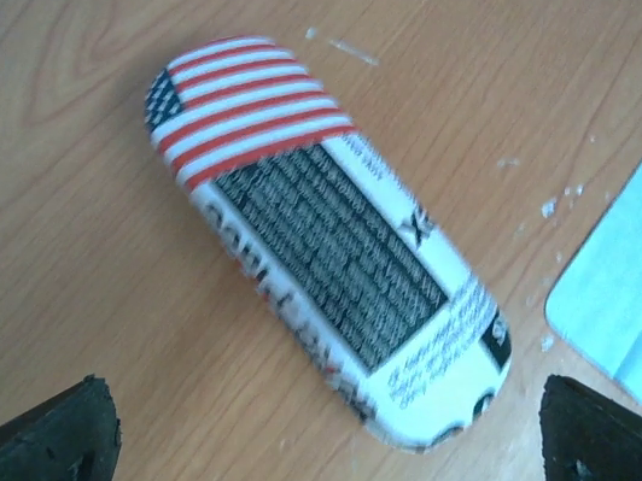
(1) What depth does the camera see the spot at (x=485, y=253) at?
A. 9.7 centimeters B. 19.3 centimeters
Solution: B
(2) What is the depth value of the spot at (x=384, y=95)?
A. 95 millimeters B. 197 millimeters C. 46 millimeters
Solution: B
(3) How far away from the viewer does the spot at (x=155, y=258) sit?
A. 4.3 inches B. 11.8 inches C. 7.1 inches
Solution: C
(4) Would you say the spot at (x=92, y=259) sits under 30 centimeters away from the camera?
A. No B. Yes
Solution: B
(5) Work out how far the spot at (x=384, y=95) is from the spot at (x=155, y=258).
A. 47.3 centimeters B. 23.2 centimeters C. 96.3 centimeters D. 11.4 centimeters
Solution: D
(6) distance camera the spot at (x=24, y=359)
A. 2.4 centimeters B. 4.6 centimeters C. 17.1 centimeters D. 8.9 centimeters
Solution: C
